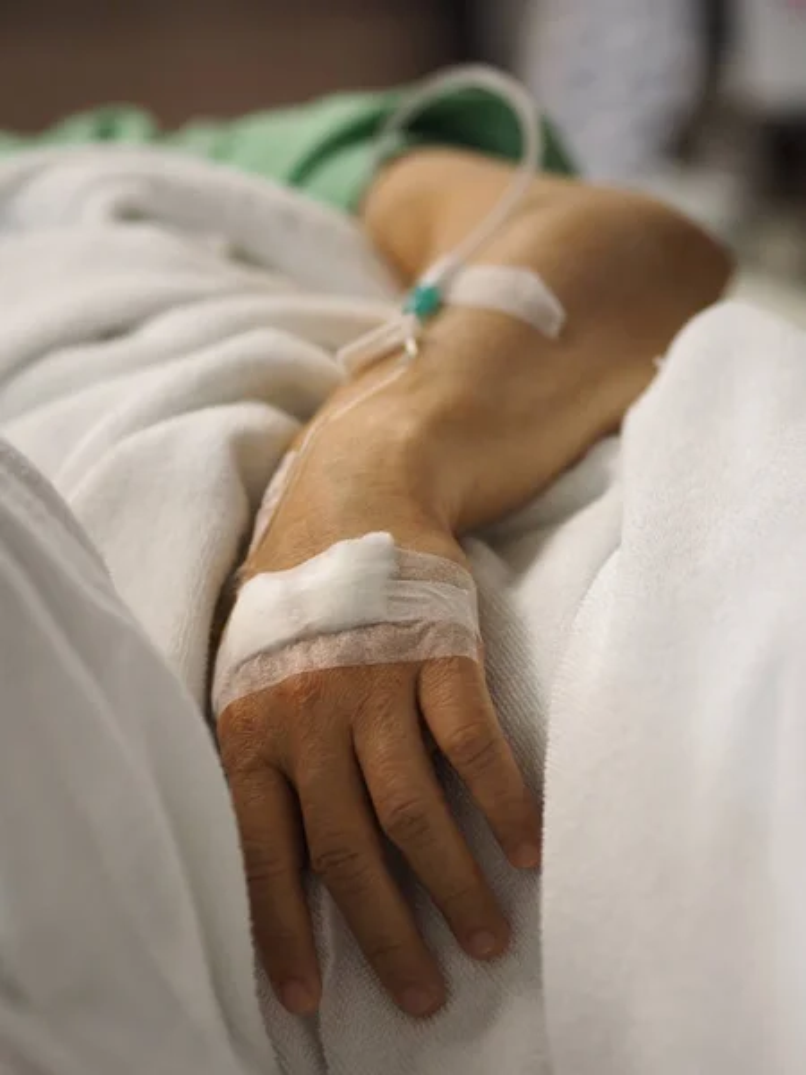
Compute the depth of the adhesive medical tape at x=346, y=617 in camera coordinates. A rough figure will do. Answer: 58 cm, roughly.
